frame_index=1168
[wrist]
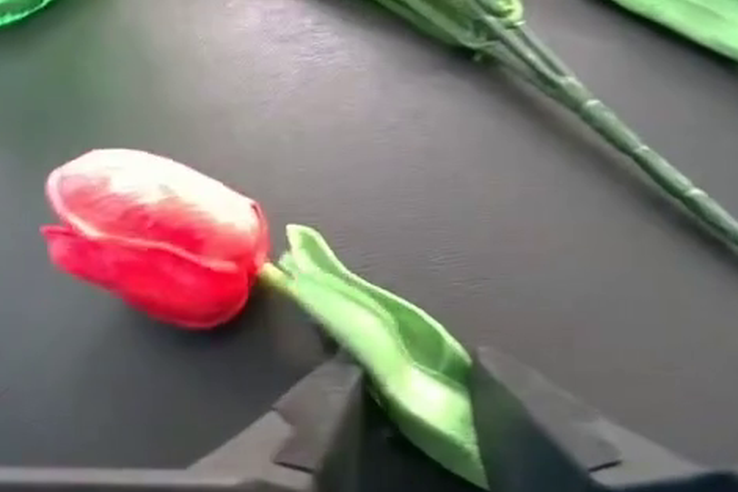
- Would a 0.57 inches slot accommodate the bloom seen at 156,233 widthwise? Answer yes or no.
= No
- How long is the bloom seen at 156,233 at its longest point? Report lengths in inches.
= 1.8
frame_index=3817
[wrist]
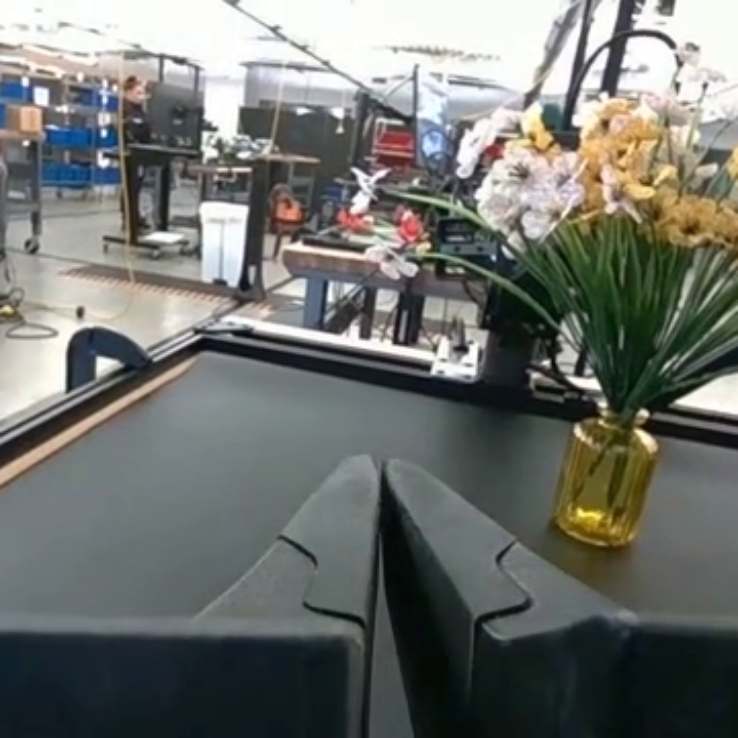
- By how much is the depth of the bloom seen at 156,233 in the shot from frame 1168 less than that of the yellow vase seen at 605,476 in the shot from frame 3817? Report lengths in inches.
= 14.7
